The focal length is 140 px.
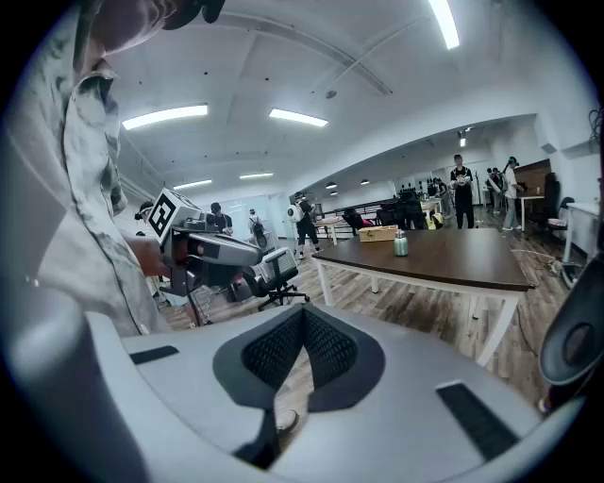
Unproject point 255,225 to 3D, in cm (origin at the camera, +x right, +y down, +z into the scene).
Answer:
(-177.3, -31.4, 498.1)

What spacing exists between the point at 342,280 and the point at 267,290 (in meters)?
1.16

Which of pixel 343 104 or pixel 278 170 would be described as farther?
pixel 278 170

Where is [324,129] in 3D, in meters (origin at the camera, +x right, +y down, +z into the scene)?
(0.618, -3.287, 3.856)

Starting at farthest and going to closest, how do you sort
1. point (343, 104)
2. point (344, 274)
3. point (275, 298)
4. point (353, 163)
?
1. point (353, 163)
2. point (343, 104)
3. point (344, 274)
4. point (275, 298)

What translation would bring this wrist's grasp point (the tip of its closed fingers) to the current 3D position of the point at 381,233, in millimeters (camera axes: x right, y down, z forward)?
(634, -62, 967)

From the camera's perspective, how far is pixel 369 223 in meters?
2.99

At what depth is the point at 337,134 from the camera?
3.66m

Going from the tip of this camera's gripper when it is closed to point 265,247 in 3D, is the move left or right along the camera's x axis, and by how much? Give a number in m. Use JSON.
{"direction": "left", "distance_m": 1.438}

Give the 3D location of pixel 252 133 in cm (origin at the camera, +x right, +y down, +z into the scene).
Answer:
(-146.6, -285.6, 339.9)

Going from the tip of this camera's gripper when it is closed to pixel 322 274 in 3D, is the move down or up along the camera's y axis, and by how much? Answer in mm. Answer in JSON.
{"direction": "down", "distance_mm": 285}

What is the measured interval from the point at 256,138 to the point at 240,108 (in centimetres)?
135.4

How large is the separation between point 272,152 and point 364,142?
129.96 inches

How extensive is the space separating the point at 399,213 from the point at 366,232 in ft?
5.31

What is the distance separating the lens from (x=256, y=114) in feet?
8.81

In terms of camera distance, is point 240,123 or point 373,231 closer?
point 373,231

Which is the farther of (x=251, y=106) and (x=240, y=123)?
(x=240, y=123)

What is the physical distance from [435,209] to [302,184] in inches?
186.64

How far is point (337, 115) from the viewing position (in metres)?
3.23

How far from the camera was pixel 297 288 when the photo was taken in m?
2.24

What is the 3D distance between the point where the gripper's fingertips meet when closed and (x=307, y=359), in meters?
1.33

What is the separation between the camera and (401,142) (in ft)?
8.16

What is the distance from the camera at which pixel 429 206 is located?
8.516ft

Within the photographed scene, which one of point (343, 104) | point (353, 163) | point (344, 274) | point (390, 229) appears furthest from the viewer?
point (353, 163)

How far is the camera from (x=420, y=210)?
6.379 ft

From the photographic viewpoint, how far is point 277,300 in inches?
78.66

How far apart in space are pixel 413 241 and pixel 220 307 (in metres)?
2.77
